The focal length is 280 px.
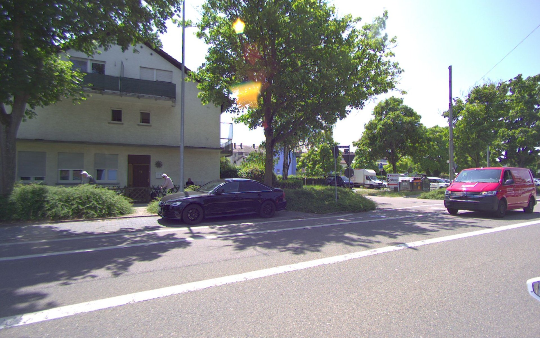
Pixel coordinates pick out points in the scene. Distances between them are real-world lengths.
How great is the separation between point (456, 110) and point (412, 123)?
3735mm

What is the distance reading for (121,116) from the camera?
17.2 metres

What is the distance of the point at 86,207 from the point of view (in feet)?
31.6

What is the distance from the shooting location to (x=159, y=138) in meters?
18.0

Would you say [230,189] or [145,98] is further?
[145,98]

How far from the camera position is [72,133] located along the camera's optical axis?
16.2 meters

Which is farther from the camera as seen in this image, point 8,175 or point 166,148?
point 166,148

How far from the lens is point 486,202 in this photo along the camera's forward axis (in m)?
10.8

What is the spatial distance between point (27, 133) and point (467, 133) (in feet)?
109

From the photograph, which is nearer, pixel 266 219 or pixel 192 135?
pixel 266 219

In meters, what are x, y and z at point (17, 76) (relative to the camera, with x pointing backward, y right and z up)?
(-8.41, -7.75, 2.76)

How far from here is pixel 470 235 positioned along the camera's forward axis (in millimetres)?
6748

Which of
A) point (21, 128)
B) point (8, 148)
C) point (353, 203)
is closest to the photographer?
point (8, 148)

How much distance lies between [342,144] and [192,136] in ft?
32.5

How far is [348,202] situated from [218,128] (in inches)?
417

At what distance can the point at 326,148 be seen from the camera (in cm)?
4499

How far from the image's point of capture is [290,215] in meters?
11.0

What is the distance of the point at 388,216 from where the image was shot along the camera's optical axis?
10607mm

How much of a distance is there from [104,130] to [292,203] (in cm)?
1233

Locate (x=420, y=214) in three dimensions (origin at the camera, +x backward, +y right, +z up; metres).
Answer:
(-10.89, 5.83, -1.64)

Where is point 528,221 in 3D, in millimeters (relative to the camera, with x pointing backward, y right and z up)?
(-9113, 8426, -1582)

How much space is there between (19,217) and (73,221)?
5.24 ft

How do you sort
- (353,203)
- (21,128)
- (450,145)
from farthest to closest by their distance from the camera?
1. (450,145)
2. (21,128)
3. (353,203)
